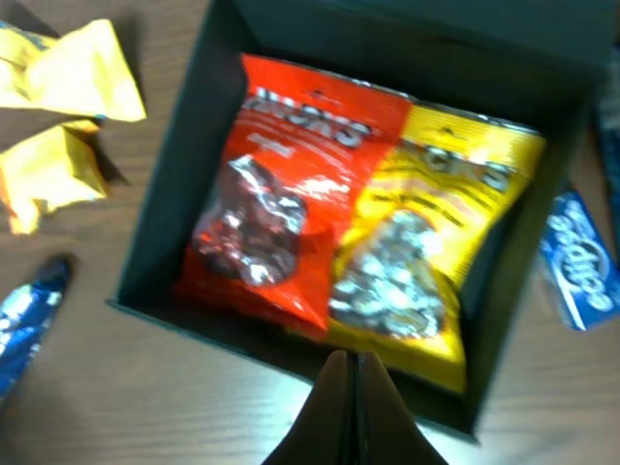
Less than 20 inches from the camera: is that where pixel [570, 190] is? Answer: yes
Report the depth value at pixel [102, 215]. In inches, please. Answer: 12.4 inches
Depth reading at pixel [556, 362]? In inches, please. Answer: 10.1 inches
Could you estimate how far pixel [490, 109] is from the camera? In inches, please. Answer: 9.5 inches
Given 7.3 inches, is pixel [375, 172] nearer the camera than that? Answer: no
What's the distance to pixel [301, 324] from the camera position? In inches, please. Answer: 9.4 inches
